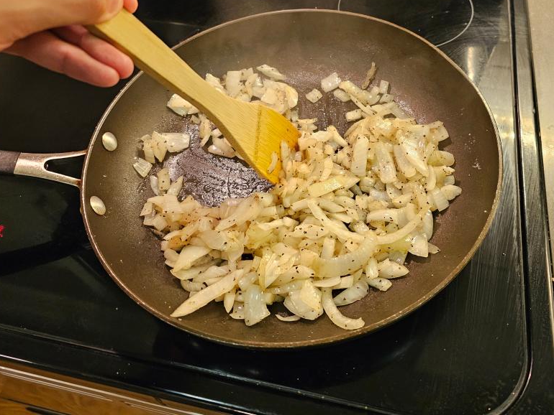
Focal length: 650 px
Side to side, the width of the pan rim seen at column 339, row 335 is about 296 mm.
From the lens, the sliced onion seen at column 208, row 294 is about 500 mm away.
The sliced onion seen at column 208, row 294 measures 11 mm across.
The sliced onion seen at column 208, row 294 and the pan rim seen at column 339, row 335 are 111 mm apart.
